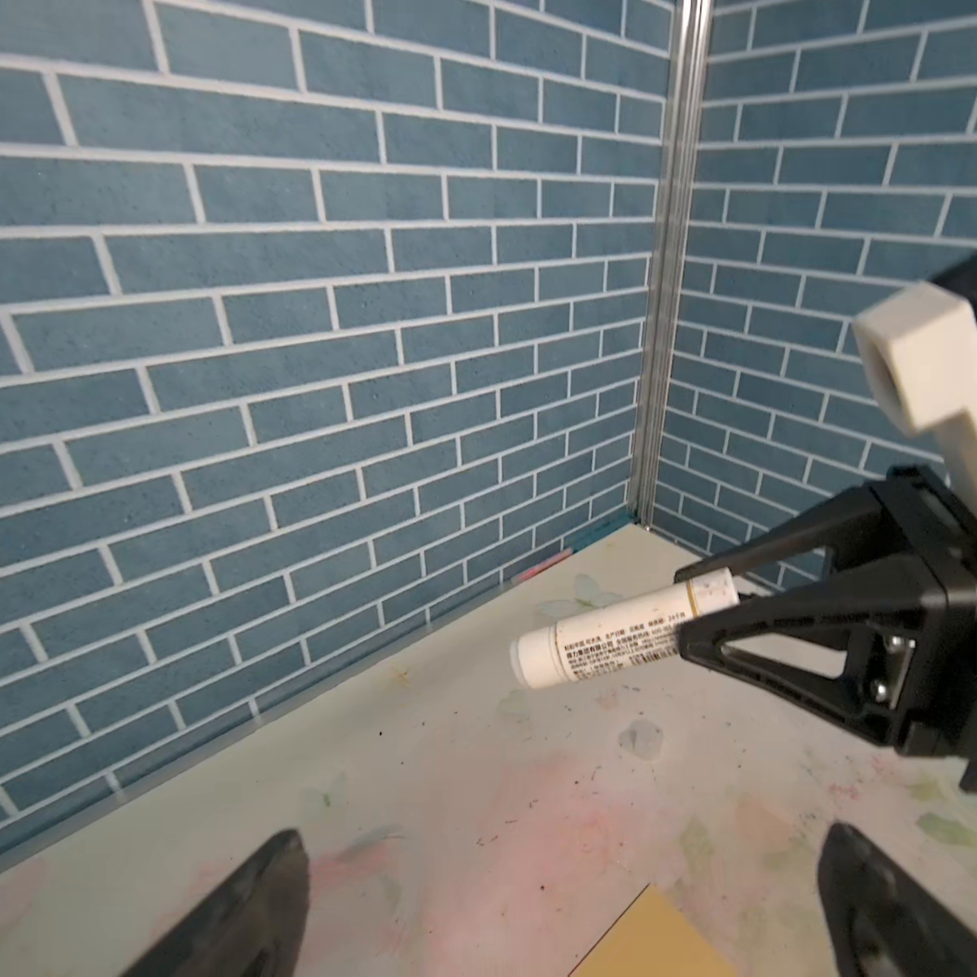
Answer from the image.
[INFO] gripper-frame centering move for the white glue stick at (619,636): right: 26 mm and down: 41 mm
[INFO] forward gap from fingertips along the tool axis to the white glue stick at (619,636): 111 mm
